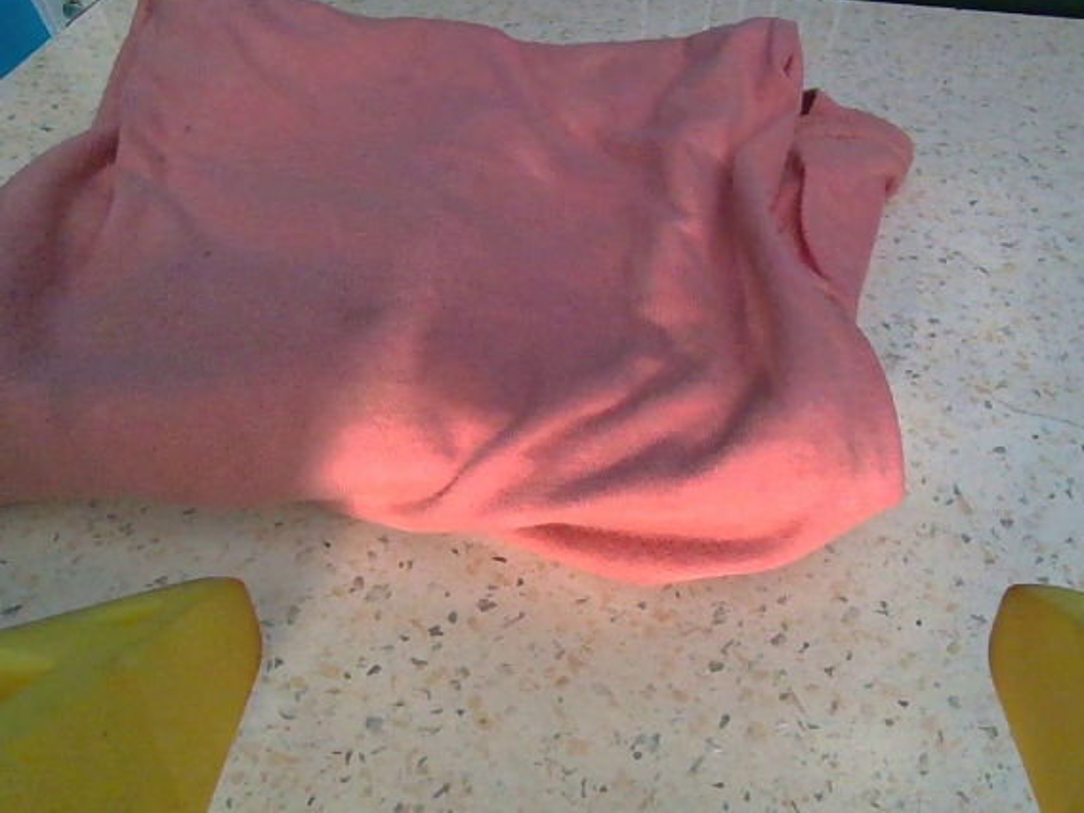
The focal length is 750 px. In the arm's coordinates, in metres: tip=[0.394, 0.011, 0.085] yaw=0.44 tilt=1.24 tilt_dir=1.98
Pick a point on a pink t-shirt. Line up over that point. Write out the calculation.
Pink t-shirt: pixel (478, 279)
Spot straight below the gripper: (593, 784)
Offset right in the image ≈ -0.035 m
Offset up in the image ≈ 0.108 m
Image right, in the arm's axes = (cos(yaw), sin(yaw)) = (cos(0.44), sin(0.44)) = (0.905, 0.426)
Image up, in the arm's axes = (-sin(yaw), cos(yaw)) = (-0.426, 0.905)
Move = offset right · image right + offset up · image up = -0.035 · (0.905, 0.426) + 0.108 · (-0.426, 0.905) = (-0.078, 0.083) m
New position = tip + move = (0.394, 0.011) + (-0.078, 0.083) = (0.316, 0.094) m
Length of the move = √((-0.078)² + 0.083²) = 0.114 m
Already lined up (within 0.02 m)? 0.114 ≥ 0.02, so no
